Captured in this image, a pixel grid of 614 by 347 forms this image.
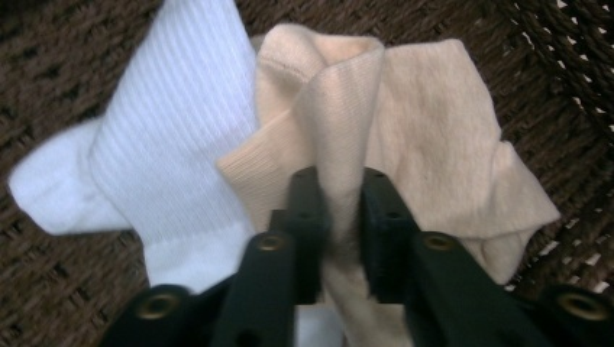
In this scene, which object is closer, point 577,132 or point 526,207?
point 526,207

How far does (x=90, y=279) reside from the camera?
0.416ft

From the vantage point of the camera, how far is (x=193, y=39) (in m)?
0.104

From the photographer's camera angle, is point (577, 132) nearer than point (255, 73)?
No

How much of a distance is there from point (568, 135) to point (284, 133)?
0.541ft

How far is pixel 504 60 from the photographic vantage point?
0.542 ft

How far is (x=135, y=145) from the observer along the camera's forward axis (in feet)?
0.349

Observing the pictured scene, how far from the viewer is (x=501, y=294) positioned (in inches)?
2.17

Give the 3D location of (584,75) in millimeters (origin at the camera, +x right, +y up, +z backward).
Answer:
(136, 48, -154)

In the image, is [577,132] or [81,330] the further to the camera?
[577,132]

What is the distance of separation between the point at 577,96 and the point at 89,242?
0.796 feet

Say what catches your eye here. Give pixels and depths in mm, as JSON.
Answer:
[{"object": "white sock", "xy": [160, 145], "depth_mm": 107}]

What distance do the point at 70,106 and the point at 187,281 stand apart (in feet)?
0.290

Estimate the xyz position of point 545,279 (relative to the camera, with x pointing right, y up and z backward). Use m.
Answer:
(0.108, -0.048, -0.141)

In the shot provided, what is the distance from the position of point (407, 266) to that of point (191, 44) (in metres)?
0.095

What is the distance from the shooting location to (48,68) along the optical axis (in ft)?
0.428

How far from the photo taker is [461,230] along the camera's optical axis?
129 mm

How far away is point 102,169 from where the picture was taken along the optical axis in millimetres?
107
